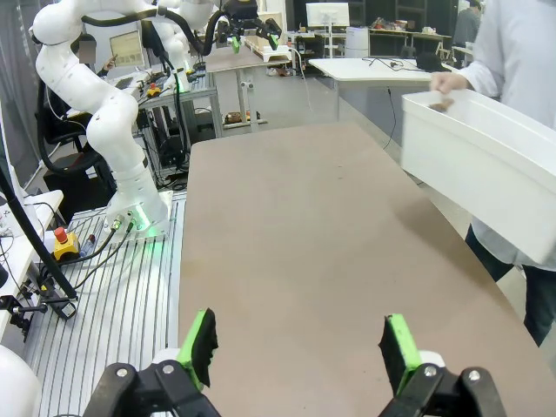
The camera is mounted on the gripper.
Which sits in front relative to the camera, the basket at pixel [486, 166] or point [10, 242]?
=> From the camera's viewpoint, the closer of the basket at pixel [486, 166] and point [10, 242] is the basket at pixel [486, 166].
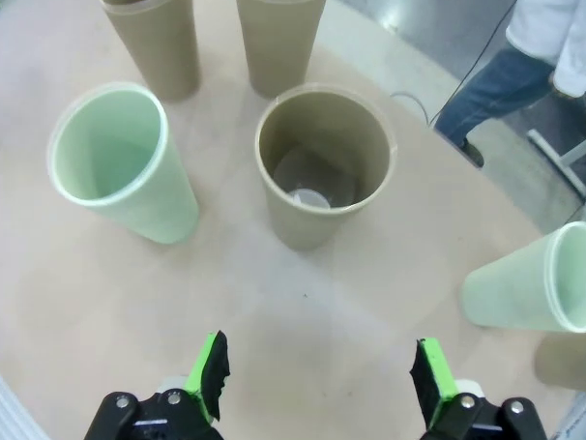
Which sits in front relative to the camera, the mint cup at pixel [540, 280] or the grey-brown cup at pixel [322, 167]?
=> From the camera's viewpoint, the closer of the mint cup at pixel [540, 280] and the grey-brown cup at pixel [322, 167] is the mint cup.
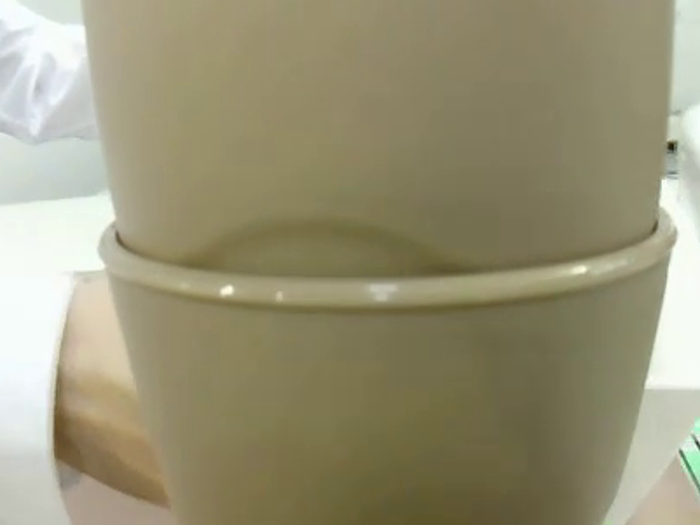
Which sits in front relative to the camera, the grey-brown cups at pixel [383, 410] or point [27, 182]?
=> From the camera's viewpoint, the closer of the grey-brown cups at pixel [383, 410] and point [27, 182] is the grey-brown cups at pixel [383, 410].
